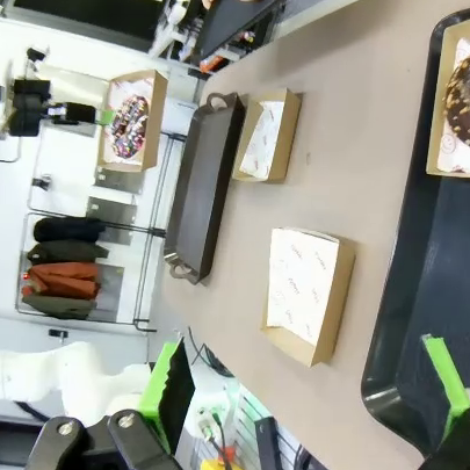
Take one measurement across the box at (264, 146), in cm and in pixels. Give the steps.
True size: about 15.2 cm
Endpoints: (257, 182), (276, 91)
Apparent size = sqrt((276 - 257)^2 + (182 - 91)^2) = 93 px
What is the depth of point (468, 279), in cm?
32.6
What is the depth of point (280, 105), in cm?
66.3
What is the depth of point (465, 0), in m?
0.370
